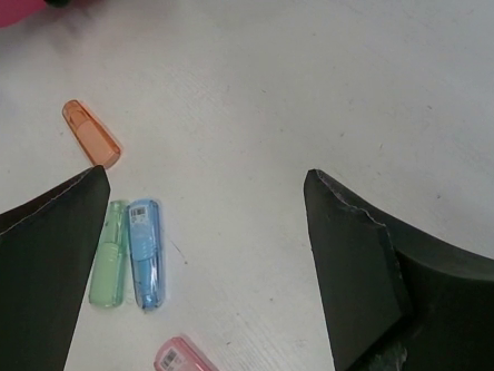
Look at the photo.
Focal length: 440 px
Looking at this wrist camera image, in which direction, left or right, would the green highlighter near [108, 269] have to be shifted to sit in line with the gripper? right
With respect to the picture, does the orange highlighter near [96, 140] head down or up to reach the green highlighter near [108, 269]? down
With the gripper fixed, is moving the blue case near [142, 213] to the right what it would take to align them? yes
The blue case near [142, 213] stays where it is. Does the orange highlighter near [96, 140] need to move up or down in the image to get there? down
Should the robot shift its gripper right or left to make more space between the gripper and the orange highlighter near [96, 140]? right
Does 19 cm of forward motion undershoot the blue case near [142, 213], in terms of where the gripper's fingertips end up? no
